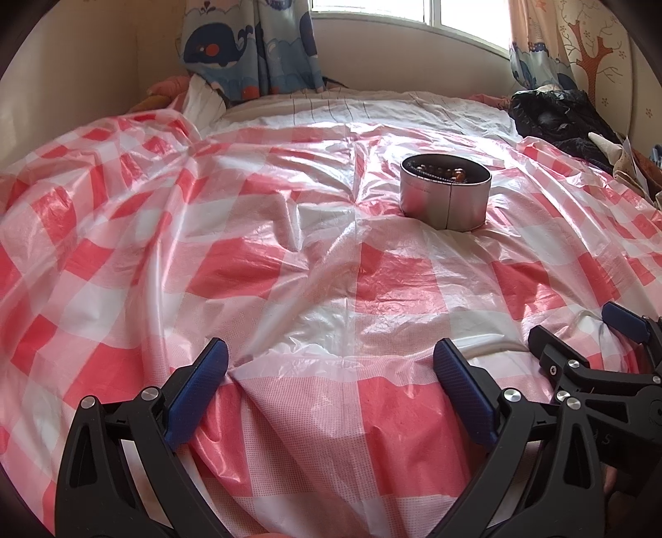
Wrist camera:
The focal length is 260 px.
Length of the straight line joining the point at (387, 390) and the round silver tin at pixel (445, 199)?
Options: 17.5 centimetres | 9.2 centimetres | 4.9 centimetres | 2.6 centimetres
17.5 centimetres
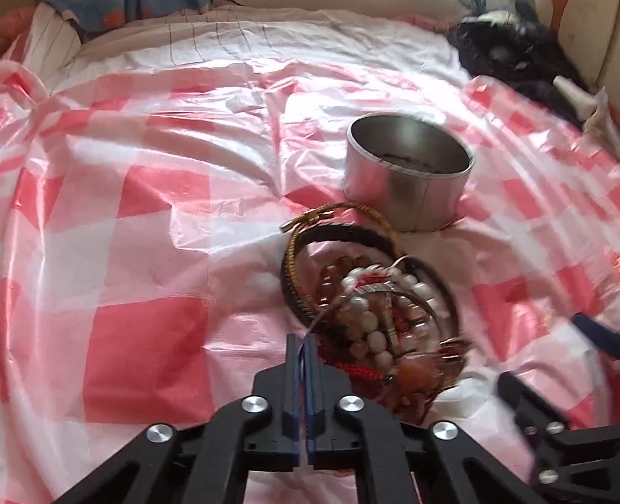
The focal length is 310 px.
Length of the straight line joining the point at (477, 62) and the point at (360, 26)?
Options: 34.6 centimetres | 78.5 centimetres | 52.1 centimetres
34.6 centimetres
